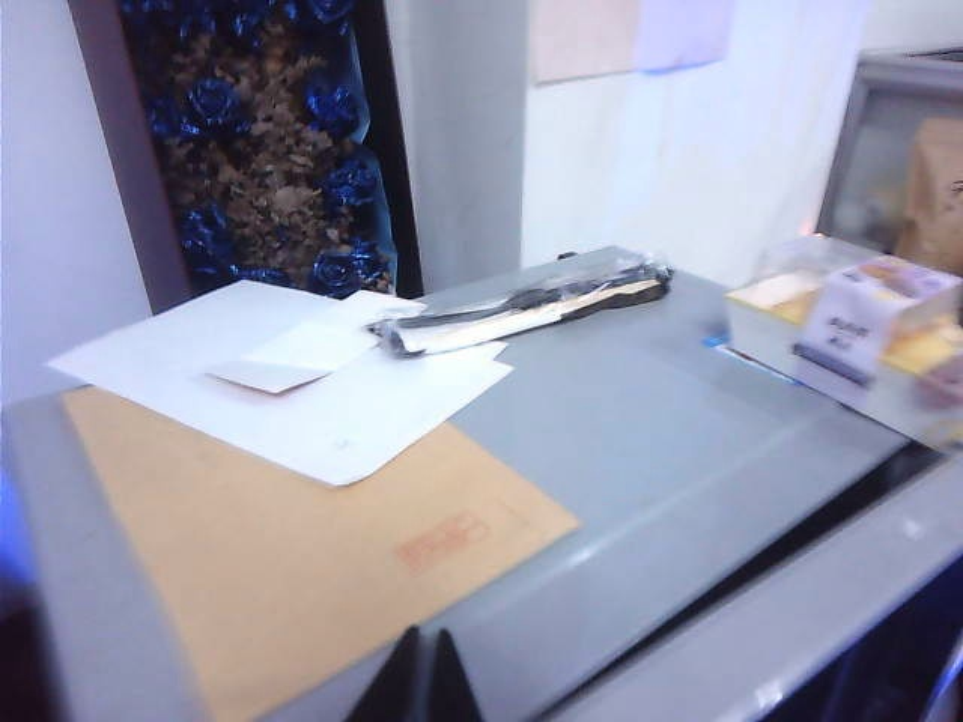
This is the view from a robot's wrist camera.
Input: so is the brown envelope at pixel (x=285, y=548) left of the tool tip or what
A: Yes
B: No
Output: A: Yes
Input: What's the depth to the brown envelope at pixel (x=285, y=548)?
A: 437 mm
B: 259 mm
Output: B: 259 mm
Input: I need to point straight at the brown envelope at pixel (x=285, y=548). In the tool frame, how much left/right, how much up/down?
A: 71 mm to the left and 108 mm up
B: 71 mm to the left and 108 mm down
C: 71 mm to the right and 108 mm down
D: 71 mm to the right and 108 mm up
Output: B: 71 mm to the left and 108 mm down
